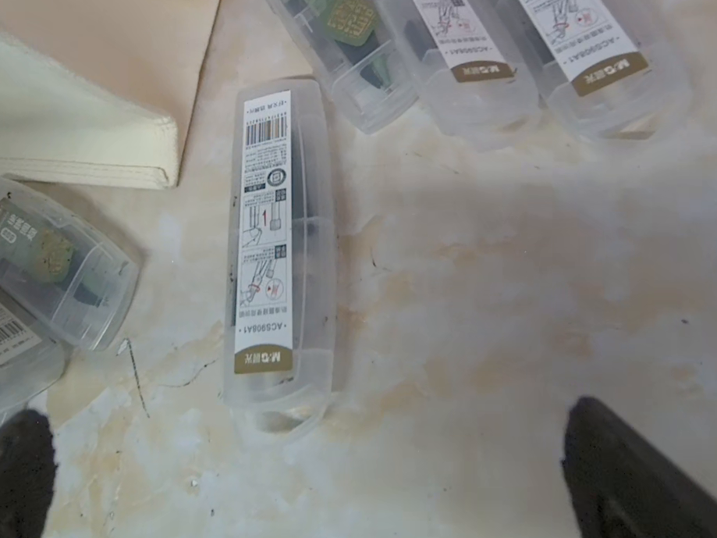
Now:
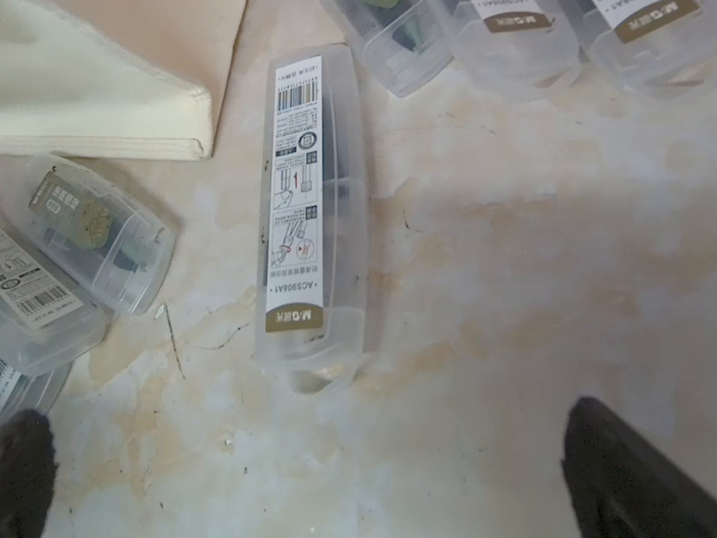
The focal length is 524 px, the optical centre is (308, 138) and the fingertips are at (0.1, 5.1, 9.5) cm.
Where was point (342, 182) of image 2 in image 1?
[311, 220]
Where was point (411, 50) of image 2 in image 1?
[378, 88]
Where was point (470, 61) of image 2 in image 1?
[436, 105]
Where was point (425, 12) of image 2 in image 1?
[393, 51]
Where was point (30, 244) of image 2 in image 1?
out of view
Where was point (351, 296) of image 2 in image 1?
[320, 336]
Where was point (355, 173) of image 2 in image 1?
[324, 212]
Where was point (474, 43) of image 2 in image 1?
[442, 91]
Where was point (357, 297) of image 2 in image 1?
[326, 338]
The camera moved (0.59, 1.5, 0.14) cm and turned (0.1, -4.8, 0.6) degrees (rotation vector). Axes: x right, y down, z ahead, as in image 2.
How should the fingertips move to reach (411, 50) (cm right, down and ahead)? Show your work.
Match in image 1: (378, 88)
Lens distortion: small
Without the rotation = (378, 88) rotated by (-0.1, 4.8, -0.6) degrees = (423, 87)
Parallax in y = 87 - 50 = 37 px
Pixels from centre = 87 - 138 = -51 px
Depth = (focal length * move down - pixels from centre * move ahead) / parallax = (524 * 1.5 - (-51) * 0.14) / 37 = (786 - (-7.14)) / 37 = 793.14 / 37 = 21.4 cm
Right of the camera ~ 4.2 cm
Down from the camera ~ -3.3 cm
Offset = (right, down, depth) - fingertips = (4.2, -3.3, 21.4) - (0.1, 5.1, 9.5) = (4.1, -8.4, 11.9) cm
Would the fingertips close on that exact spot? no
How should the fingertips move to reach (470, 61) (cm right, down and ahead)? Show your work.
Match in image 1: (436, 105)
Lens distortion: small, but non-square pixels can throw off triangulation
Depth ~ 18.5 cm
Right of the camera ~ 5.7 cm
Down from the camera ~ -2.5 cm
Offset = (right, down, depth) - fingertips = (5.7, -2.5, 18.5) - (0.1, 5.1, 9.5) = (5.6, -7.6, 9.0) cm
Would the fingertips close on that exact spot? no
